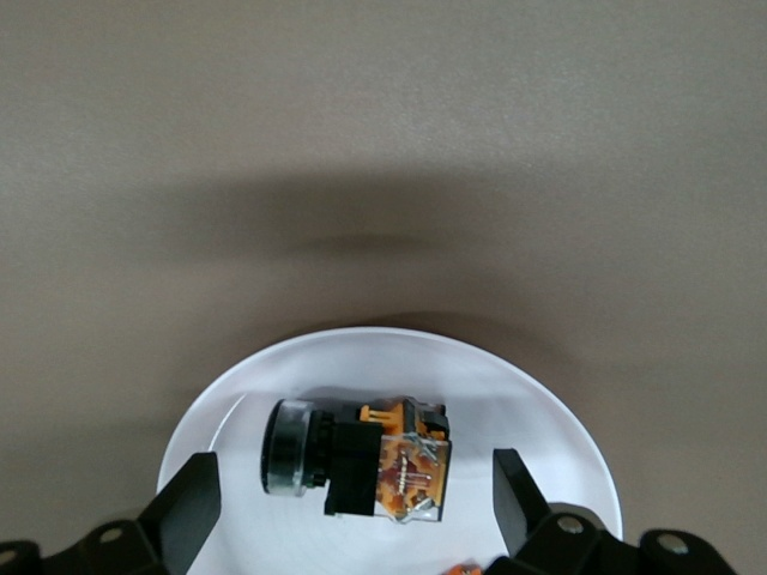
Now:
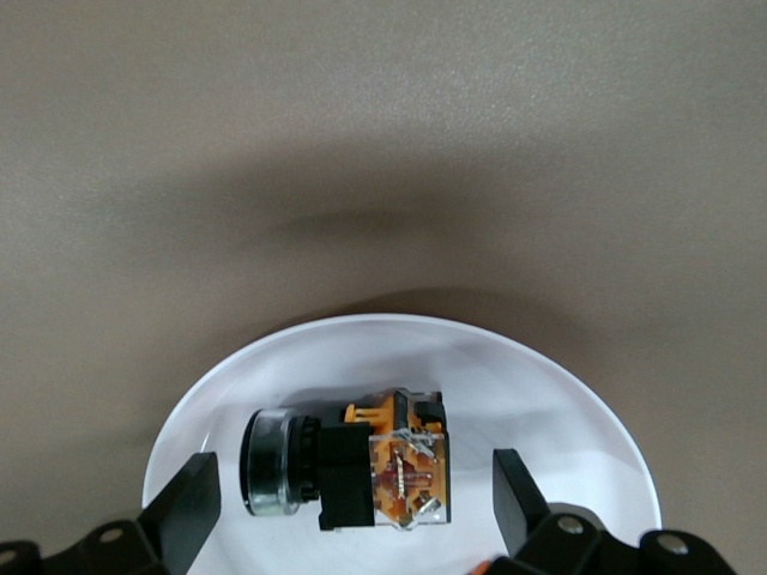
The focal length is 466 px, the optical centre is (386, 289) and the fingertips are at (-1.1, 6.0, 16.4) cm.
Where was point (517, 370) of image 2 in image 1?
[511, 392]
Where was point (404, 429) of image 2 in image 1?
[413, 433]
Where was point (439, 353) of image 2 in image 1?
[443, 369]
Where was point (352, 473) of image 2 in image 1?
[362, 465]
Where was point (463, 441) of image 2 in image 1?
[456, 451]
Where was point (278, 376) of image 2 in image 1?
[298, 373]
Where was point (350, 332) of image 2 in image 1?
[365, 341]
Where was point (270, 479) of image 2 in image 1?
[288, 462]
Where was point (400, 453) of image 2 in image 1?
[406, 454]
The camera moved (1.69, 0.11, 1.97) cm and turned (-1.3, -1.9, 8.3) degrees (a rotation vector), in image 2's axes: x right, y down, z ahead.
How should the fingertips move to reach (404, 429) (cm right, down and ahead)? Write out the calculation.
In image 1: (413, 433)
Lens distortion: small
Corrected for the turn = (413, 433) rotated by (1.3, 1.9, -8.3) degrees = (448, 415)
Shift in x = 448 - 404 = 44 px
Pixels from centre = 448 - 386 = 62 px
Depth = (focal length · move right - pixels from centre · move ahead) / shift = (466 · 1.69 - 62 · 1.97) / 44 = (787.54 - 122.14) / 44 = 665.4 / 44 = 15.1 cm
Right of the camera = (x - centre x) · depth / focal length = (404 - 386) · 15.1 / 466 = 0.6 cm
Down from the camera = (y - centre y) · depth / focal length = (429 - 289) · 15.1 / 466 = 4.5 cm
Offset = (right, down, depth) - fingertips = (0.6, 4.5, 15.1) - (-1.1, 6.0, 16.4) = (1.7, -1.5, -1.3) cm
Between the fingers? maybe
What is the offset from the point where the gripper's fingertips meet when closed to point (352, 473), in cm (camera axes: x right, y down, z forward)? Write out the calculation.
In image 1: (362, 465)
Lens distortion: small
Corrected for the turn = (362, 465) rotated by (1.3, 1.9, -8.3) degrees = (402, 453)
Shift in x = 402 - 352 = 50 px
Pixels from centre = 402 - 386 = 16 px
Depth = (focal length · move right - pixels from centre · move ahead) / shift = (466 · 1.69 - 16 · 1.97) / 50 = (787.54 - 31.52) / 50 = 756.02 / 50 = 15.1 cm
Right of the camera = (x - centre x) · depth / focal length = (352 - 386) · 15.1 / 466 = -1.1 cm
Down from the camera = (y - centre y) · depth / focal length = (473 - 289) · 15.1 / 466 = 6.0 cm
Offset = (right, down, depth) - fingertips = (-1.1, 6.0, 15.1) - (-1.1, 6.0, 16.4) = (0.0, 0.0, -1.3) cm
Between the fingers? yes
